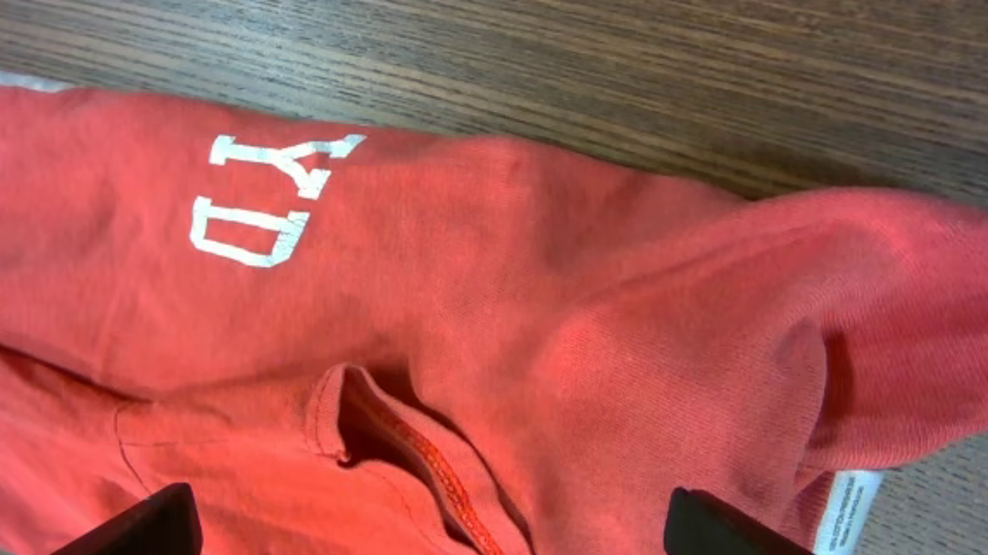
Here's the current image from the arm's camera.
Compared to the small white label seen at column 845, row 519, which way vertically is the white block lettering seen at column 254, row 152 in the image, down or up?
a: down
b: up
b: up
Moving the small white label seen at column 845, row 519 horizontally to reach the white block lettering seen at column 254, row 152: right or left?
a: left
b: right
a: left
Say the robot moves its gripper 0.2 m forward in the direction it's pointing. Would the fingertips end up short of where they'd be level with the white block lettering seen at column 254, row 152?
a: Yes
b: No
b: No
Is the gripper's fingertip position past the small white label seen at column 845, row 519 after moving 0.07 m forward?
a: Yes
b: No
a: Yes
